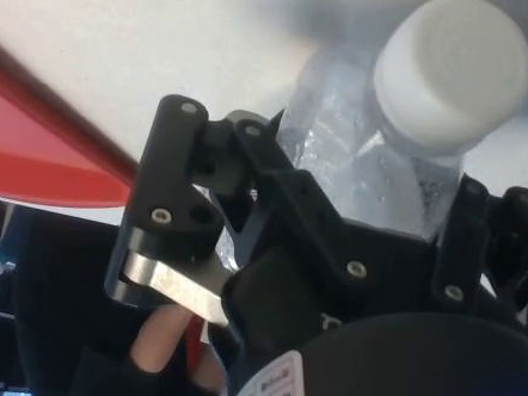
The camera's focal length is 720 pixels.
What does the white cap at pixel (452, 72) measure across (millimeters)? 35 mm
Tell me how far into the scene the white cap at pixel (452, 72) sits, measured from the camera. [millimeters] 158 mm
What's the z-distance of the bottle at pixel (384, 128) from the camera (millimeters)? 195 mm
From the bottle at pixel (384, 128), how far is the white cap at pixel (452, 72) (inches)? 1.5 in
